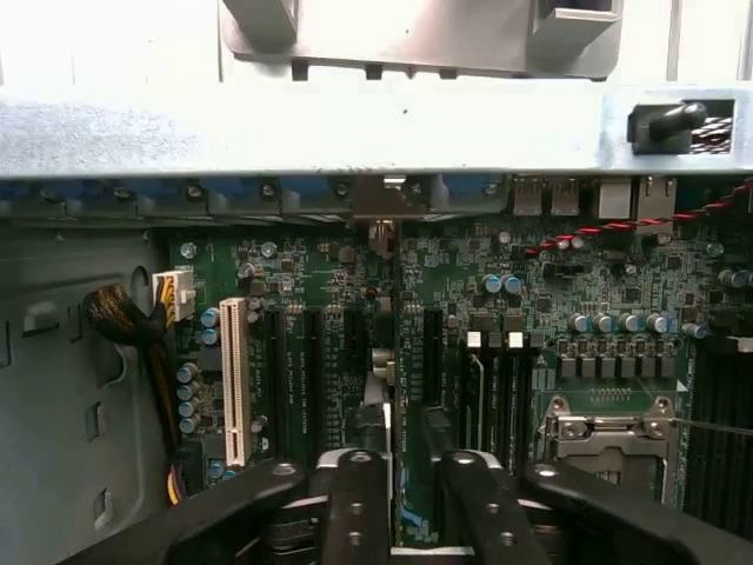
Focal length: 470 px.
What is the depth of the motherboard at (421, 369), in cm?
24.4
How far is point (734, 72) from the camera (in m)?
0.244
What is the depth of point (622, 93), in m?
0.085
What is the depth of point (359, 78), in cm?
24.5
